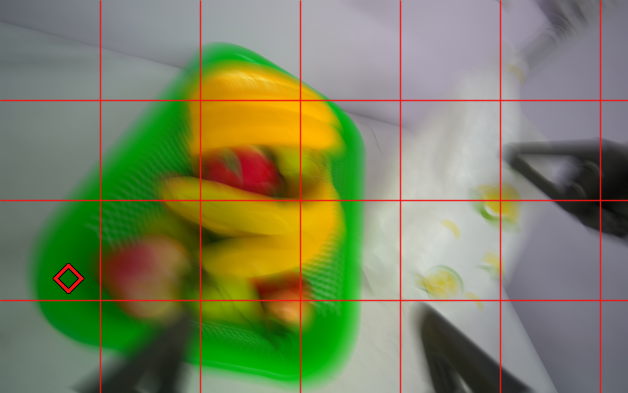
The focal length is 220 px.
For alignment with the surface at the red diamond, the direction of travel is left.
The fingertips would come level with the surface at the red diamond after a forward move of 5.3 centimetres.
